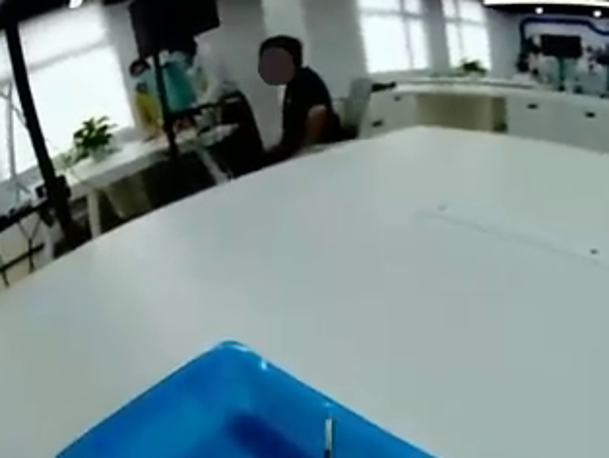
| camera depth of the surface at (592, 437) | 16.1 cm |
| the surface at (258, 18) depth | 405.5 cm |
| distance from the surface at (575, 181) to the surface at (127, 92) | 397.5 cm |
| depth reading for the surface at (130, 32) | 351.6 cm |
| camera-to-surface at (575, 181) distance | 56.3 cm |
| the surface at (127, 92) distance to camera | 363.5 cm |
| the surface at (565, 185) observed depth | 54.8 cm |
